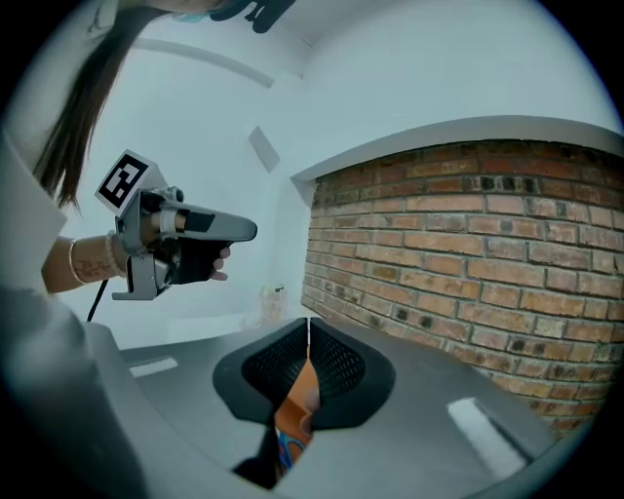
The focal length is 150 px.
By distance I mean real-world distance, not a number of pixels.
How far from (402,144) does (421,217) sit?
0.758ft

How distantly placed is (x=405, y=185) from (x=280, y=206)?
1.748ft

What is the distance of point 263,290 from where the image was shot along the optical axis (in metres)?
0.481

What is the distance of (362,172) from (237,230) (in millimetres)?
575

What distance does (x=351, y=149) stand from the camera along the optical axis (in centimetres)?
42.7

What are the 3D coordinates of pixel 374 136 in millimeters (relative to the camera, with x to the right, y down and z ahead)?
(190, -328, 357)

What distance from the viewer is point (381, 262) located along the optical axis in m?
0.472

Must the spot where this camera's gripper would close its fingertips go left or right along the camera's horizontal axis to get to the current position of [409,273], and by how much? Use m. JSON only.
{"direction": "right", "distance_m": 0.309}

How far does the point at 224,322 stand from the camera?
0.474 meters

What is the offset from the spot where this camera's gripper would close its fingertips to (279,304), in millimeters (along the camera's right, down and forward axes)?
(-104, 148, 373)

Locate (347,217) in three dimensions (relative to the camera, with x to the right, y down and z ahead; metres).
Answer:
(0.152, -0.121, 0.599)

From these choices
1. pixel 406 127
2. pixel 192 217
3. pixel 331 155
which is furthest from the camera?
pixel 331 155

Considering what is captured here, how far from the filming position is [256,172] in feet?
2.404

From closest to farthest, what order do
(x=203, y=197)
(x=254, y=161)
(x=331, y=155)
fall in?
(x=331, y=155) < (x=203, y=197) < (x=254, y=161)

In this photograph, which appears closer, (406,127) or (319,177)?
(406,127)

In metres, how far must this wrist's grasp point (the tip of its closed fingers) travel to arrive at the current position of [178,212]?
0.153

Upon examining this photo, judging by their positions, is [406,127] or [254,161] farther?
[254,161]

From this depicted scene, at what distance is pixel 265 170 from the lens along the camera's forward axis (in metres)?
0.759

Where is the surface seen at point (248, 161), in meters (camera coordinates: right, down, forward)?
(-0.346, -0.467, 0.698)

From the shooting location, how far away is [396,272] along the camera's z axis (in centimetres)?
43.1

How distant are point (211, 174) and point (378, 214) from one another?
2.586 ft

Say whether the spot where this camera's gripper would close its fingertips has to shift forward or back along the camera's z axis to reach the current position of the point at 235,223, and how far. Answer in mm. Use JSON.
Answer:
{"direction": "forward", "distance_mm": 44}

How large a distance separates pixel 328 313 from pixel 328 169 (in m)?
0.638

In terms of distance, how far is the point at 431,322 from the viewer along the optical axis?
1.068 feet

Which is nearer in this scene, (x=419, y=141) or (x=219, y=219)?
(x=219, y=219)

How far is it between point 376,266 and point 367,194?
279 millimetres

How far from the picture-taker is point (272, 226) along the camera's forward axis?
0.672 m
